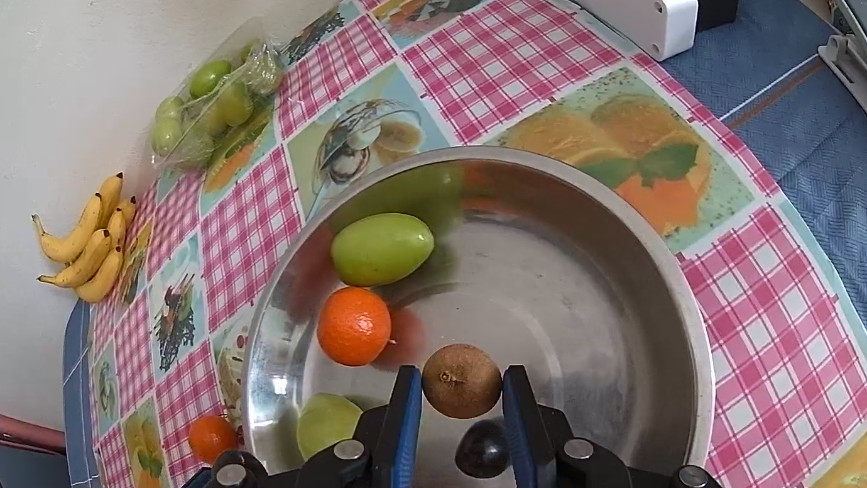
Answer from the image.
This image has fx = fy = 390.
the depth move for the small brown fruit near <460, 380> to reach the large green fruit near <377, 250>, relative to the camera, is farther
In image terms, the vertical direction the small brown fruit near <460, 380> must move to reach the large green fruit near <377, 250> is up.
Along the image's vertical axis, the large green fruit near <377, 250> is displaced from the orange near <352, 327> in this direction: up.
